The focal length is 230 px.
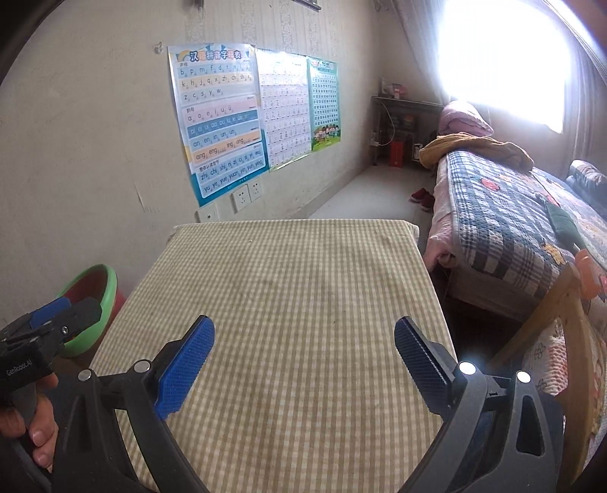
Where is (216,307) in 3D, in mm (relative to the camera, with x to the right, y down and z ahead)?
(-134, 80, 331)

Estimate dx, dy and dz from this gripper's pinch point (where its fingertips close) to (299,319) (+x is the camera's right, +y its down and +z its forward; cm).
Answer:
(-0.7, 5.1, 17.8)

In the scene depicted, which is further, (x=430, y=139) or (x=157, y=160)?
(x=430, y=139)

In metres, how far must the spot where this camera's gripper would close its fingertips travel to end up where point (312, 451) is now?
0.164

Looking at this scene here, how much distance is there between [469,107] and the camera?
1.426m

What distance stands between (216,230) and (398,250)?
0.395 meters

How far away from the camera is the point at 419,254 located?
391 millimetres

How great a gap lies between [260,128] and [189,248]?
2.182 ft

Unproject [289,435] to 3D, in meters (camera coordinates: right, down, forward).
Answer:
(-0.015, 0.185, 0.186)

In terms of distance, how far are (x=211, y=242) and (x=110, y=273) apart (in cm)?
23.7

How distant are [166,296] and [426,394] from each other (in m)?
0.403

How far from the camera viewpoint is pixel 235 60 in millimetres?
615

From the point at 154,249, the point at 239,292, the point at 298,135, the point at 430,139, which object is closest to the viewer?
the point at 239,292

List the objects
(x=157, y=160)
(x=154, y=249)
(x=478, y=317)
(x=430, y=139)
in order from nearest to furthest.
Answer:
(x=478, y=317) < (x=157, y=160) < (x=154, y=249) < (x=430, y=139)

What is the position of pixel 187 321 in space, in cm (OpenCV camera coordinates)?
(-17.6, 9.9, 31.0)

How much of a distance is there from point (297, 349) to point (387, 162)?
239.1 centimetres

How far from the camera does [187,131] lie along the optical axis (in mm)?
604

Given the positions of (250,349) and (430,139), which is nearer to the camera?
(250,349)

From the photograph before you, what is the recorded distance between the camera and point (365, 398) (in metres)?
0.213

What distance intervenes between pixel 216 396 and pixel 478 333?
23.12 inches

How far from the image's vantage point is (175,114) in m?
0.539

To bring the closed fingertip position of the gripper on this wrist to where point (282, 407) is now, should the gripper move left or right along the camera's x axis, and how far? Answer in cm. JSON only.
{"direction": "left", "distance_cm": 2.5}

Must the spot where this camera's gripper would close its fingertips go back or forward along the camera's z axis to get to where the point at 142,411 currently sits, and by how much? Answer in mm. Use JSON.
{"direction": "back", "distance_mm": 86}

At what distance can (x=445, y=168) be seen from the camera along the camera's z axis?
86.3 centimetres

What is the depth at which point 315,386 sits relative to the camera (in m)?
0.231

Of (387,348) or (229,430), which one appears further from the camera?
(387,348)

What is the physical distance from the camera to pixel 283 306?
1.076 ft
